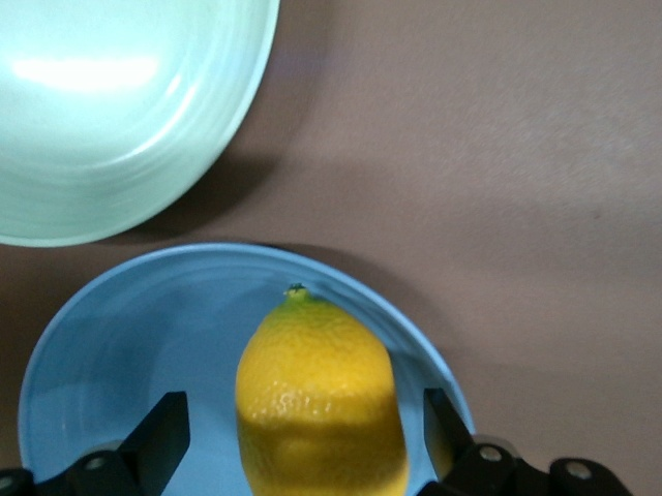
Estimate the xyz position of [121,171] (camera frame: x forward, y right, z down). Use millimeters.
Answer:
(165, -88, -33)

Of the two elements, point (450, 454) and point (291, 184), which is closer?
point (450, 454)

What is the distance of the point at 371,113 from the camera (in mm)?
158

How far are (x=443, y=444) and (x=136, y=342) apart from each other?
0.465 feet

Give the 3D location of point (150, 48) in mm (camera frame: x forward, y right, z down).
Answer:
(158, -73, -81)

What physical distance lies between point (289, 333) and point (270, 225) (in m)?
0.05

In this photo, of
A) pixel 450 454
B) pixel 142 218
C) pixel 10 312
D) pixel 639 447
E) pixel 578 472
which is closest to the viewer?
pixel 578 472

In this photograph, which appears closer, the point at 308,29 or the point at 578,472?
the point at 578,472

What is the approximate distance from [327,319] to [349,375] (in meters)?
0.02

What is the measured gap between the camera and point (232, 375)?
0.19 meters

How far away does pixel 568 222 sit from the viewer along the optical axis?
15.9 cm

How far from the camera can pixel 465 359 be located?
0.579ft

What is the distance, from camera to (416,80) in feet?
0.50

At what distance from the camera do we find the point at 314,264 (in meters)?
0.16

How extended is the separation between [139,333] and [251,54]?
0.13 m

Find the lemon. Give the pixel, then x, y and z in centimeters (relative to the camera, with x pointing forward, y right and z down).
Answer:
(322, 398), at (12.6, -0.4, 4.7)

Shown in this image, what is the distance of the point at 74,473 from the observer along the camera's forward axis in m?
0.10

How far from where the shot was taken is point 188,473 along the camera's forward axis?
202 millimetres
